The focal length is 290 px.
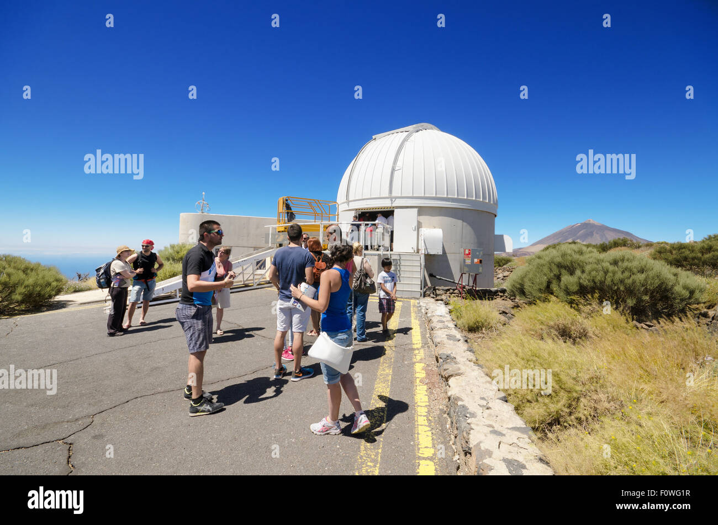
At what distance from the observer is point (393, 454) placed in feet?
7.70

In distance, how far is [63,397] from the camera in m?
3.16

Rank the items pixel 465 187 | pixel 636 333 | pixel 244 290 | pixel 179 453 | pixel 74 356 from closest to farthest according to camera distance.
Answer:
pixel 179 453
pixel 74 356
pixel 636 333
pixel 244 290
pixel 465 187

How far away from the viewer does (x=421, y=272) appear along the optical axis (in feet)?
34.5

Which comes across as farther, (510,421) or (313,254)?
(313,254)

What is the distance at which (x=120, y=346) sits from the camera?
4.71m

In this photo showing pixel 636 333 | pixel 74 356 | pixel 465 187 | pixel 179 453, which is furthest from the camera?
pixel 465 187

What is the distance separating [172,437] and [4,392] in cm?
243

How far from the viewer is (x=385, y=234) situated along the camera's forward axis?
1238 cm

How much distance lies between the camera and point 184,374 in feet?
12.5

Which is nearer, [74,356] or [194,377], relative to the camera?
[194,377]

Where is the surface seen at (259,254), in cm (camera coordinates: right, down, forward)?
(-362, -28, 1061)

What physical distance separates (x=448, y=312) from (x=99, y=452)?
5.66m

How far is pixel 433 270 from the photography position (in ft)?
41.7

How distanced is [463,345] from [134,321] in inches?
261

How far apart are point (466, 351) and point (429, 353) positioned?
0.83 m

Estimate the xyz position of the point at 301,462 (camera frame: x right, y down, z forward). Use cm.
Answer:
(-43, 150, 220)

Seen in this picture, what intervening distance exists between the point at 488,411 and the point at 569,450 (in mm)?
589

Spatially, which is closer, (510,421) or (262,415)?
(510,421)

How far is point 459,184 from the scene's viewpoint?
43.9 ft

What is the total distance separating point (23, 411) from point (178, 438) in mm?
1790

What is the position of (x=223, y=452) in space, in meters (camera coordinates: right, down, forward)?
(-1.05, 1.49, 2.28)

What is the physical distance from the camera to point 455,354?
384 centimetres
